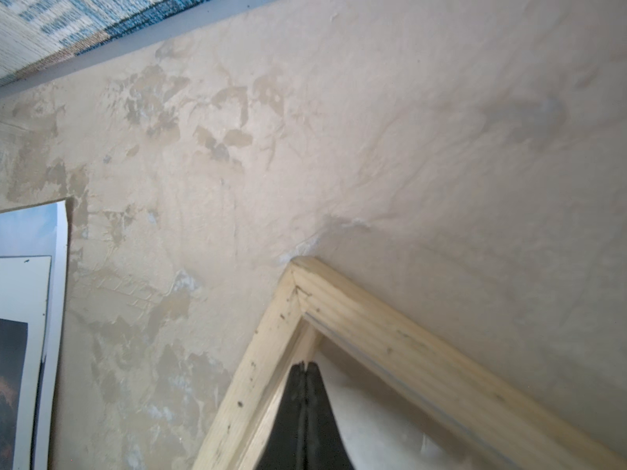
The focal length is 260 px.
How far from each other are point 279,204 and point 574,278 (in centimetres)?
10.5

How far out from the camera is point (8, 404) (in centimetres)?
20.8

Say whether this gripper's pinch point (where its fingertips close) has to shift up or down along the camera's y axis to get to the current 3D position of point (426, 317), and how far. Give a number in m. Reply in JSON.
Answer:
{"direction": "up", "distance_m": 0.022}

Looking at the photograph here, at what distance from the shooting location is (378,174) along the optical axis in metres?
0.10

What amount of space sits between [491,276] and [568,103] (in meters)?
0.06

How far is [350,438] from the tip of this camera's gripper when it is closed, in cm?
3.0

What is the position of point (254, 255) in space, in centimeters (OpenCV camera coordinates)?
(-2.9, 0.9, 12.6)

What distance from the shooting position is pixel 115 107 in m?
0.18

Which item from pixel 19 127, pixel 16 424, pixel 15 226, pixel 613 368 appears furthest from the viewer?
pixel 19 127

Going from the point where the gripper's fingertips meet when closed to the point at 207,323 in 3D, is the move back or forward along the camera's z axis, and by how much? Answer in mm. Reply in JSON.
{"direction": "forward", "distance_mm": 40}

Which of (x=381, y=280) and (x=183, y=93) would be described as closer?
(x=381, y=280)

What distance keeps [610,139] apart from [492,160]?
0.094ft

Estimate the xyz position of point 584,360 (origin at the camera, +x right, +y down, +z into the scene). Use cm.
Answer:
(7.7, 3.3, 7.8)

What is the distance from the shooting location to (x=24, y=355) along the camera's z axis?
20.5cm

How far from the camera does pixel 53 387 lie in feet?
0.61

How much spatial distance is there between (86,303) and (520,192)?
252mm

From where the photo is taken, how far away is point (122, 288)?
0.17 m

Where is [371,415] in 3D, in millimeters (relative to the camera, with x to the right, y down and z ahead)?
(21, 63, 99)

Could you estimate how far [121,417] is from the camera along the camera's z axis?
156mm

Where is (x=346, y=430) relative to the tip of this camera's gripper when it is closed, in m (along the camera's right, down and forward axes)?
(0.017, 0.021, 0.008)

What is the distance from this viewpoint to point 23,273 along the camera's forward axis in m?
0.22

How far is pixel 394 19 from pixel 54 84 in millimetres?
298

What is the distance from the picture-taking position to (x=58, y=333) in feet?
0.62

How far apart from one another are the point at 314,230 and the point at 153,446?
146 millimetres

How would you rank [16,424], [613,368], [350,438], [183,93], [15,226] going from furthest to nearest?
[15,226]
[16,424]
[183,93]
[350,438]
[613,368]

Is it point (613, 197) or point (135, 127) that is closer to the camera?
point (613, 197)

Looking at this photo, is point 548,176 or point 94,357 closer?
point 548,176
